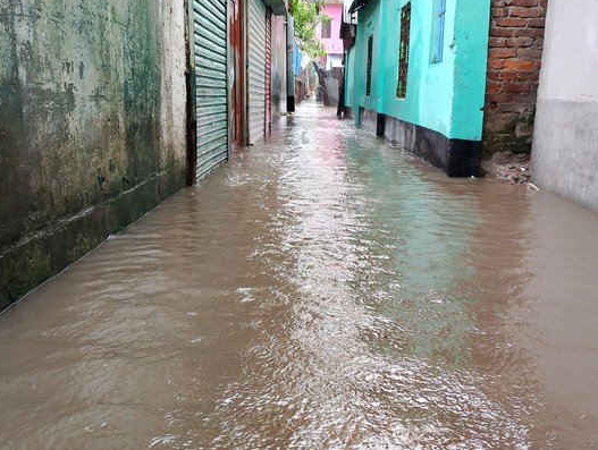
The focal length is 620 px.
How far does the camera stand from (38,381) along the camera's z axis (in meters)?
2.02

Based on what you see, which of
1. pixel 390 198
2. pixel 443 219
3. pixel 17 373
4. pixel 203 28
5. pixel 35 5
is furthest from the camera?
pixel 203 28

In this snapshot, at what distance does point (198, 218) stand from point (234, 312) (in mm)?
1994

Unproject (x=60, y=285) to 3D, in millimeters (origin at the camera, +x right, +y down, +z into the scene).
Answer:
(-1109, 280, 2939)

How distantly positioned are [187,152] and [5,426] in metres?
4.37

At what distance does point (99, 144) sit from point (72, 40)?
2.11ft

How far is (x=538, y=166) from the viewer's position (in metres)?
6.40

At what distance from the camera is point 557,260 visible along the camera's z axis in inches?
139

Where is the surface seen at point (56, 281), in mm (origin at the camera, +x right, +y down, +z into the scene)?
(-1146, 268, 2979)

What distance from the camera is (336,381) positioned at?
205 centimetres

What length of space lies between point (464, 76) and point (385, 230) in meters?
3.29

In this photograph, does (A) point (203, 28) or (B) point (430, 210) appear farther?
(A) point (203, 28)

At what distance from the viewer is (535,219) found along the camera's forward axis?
468 centimetres

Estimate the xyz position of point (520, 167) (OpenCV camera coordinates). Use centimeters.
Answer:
(246, -64, 685)

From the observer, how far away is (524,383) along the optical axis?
2.04 m

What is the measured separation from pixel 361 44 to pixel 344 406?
17.7 metres

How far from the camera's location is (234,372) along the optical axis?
6.90 ft

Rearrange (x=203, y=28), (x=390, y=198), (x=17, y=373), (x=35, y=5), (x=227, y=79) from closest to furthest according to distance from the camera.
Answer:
(x=17, y=373) < (x=35, y=5) < (x=390, y=198) < (x=203, y=28) < (x=227, y=79)

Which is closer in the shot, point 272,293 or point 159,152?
point 272,293

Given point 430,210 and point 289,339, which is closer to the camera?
point 289,339

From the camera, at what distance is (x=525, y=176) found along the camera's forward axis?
22.0 ft

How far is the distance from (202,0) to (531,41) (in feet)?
11.6

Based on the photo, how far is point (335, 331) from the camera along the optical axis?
2.46 m
